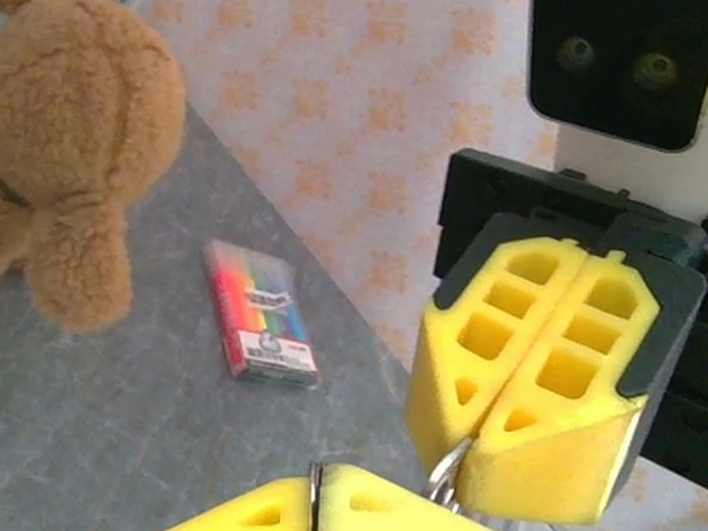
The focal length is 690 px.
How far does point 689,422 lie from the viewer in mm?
187

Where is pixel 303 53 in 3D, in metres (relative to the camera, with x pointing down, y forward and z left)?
(-0.245, 0.784, 0.059)

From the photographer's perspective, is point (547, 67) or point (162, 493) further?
point (162, 493)

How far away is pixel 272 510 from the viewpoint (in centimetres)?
8.0

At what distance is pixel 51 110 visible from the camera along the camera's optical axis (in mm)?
315

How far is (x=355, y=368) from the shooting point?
0.715 metres

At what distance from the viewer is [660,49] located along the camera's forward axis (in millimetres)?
149

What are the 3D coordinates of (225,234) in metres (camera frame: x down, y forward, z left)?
(-0.032, 0.681, 0.130)

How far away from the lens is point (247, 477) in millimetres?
516

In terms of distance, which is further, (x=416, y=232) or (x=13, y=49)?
(x=416, y=232)

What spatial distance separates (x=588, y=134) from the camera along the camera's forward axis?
0.190 metres

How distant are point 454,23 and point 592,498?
2.143 feet

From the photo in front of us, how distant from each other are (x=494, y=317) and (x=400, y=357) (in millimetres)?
700

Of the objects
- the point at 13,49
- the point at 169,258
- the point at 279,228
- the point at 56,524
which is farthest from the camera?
the point at 279,228

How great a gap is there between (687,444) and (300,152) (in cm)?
67.7

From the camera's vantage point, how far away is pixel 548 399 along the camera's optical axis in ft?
0.456

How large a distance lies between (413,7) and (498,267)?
629mm

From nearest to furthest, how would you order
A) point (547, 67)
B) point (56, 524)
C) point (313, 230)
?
point (547, 67) → point (56, 524) → point (313, 230)

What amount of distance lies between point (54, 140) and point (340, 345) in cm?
44.3

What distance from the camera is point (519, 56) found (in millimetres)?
709

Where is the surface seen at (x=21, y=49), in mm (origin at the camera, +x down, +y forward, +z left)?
(-104, 318, 160)

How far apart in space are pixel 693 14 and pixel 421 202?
646mm

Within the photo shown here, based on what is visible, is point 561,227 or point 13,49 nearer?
point 561,227
